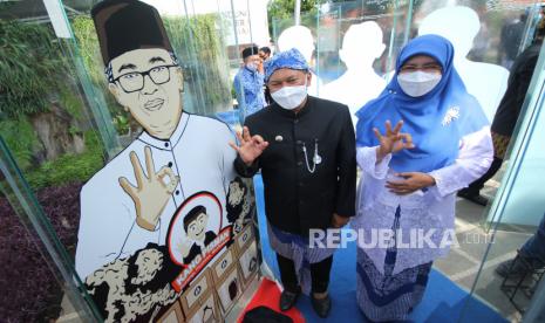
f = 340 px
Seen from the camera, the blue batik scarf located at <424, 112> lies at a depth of 147 cm.
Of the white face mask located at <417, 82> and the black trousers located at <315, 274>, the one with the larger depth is the black trousers.
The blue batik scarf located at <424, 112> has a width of 59 cm.
